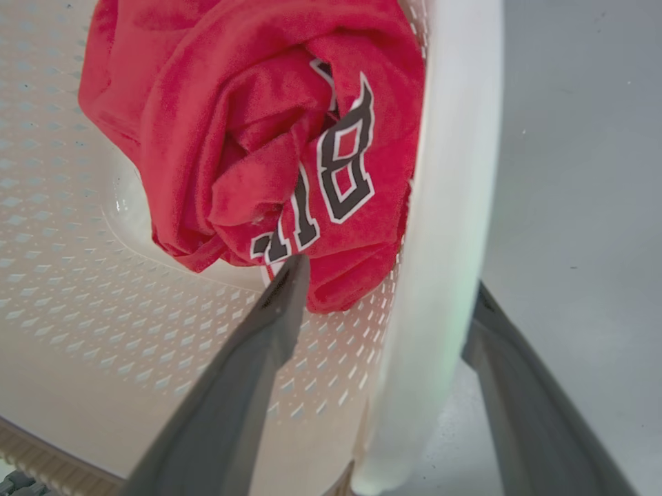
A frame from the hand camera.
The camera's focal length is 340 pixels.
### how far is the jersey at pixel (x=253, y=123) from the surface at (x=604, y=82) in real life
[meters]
0.204

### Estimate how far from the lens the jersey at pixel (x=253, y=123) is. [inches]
6.1

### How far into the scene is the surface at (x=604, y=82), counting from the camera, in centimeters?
18.2

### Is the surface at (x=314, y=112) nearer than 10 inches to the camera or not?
Yes.

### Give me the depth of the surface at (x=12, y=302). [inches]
9.2

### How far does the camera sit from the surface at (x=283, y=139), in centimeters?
15.6

